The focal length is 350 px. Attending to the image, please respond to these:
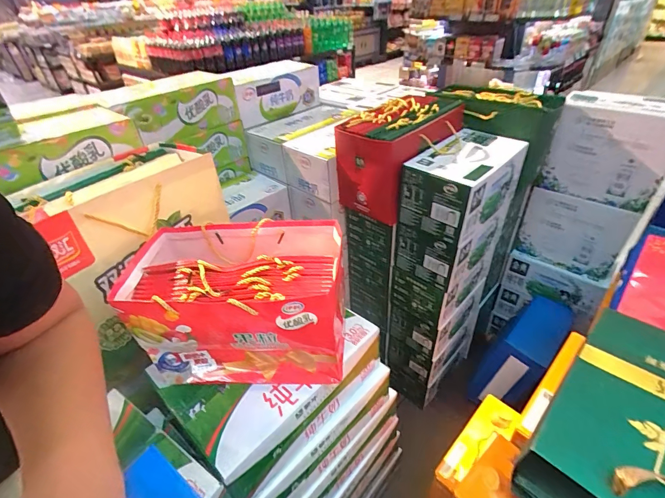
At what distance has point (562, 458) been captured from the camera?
0.42 m

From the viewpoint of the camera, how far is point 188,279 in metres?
0.52

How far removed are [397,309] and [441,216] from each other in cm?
37.6

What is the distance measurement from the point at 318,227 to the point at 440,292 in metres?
0.45

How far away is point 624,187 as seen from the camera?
102.0 centimetres

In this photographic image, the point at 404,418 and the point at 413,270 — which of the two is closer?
the point at 413,270

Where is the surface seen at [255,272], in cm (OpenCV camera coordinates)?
(-11.3, 3.5, 51.0)

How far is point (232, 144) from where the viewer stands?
3.590 ft

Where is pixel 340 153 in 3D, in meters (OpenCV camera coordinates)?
(0.019, -0.234, 0.853)

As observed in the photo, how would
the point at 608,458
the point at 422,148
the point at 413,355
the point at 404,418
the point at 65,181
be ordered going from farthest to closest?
the point at 404,418 > the point at 413,355 > the point at 422,148 > the point at 65,181 > the point at 608,458

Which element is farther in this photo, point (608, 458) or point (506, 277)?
point (506, 277)

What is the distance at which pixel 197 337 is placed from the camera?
20.04 inches

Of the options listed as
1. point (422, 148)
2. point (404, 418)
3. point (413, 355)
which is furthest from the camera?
point (404, 418)

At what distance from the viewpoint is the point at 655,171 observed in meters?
0.98

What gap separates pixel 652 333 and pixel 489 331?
3.203 ft

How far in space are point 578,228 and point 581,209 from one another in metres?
0.07

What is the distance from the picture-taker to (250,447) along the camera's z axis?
0.49 m

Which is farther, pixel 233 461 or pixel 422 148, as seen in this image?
pixel 422 148

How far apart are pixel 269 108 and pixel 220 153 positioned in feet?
0.81

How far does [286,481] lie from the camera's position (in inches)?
22.55

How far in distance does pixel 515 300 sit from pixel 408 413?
0.60m

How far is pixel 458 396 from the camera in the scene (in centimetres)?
128.9

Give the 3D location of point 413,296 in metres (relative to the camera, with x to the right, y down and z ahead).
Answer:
(0.225, 0.130, 0.956)
